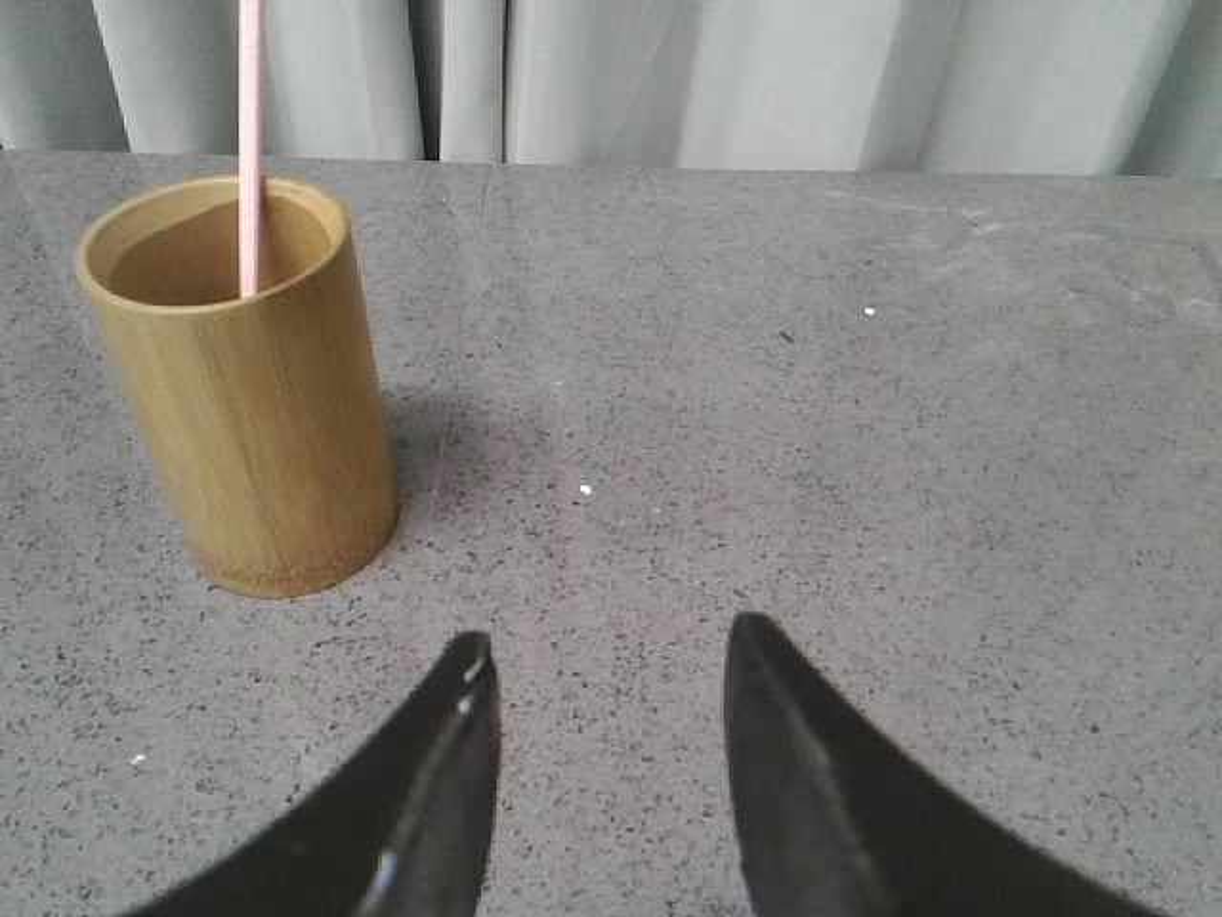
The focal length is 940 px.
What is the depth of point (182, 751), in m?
0.301
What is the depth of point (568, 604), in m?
0.350
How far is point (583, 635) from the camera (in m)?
0.340
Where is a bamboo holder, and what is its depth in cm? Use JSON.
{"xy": [251, 383], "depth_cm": 27.9}
